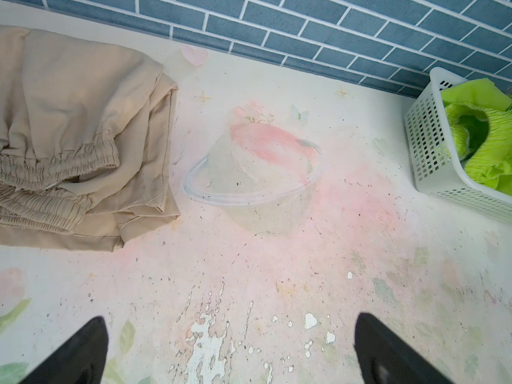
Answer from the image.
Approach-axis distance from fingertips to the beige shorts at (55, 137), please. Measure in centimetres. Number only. 24.2
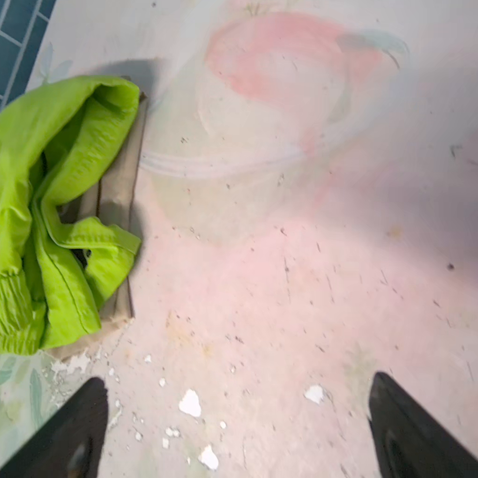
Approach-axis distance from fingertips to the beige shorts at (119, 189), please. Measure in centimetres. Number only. 23.4
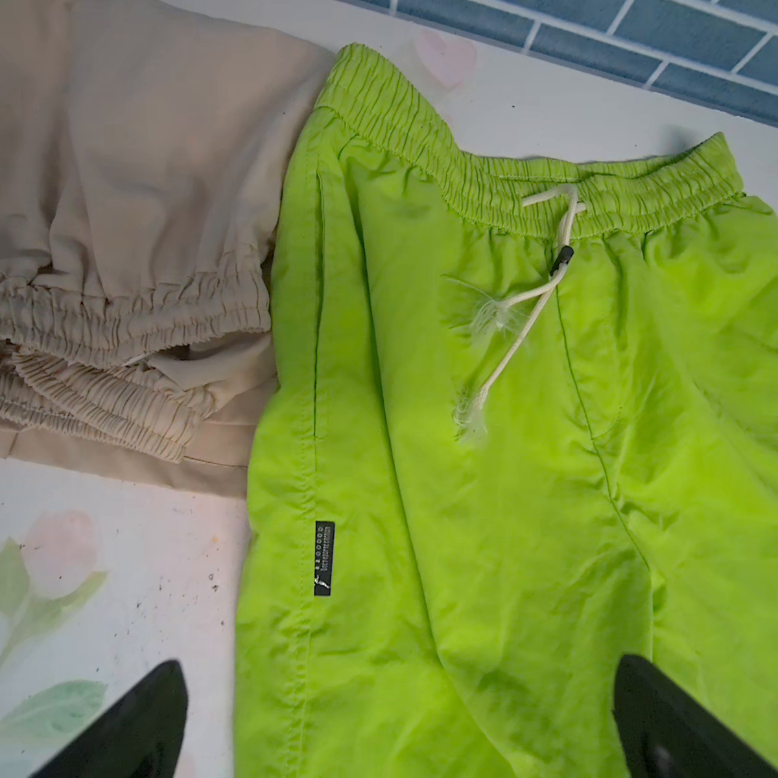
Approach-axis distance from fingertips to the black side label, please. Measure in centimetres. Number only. 13.5
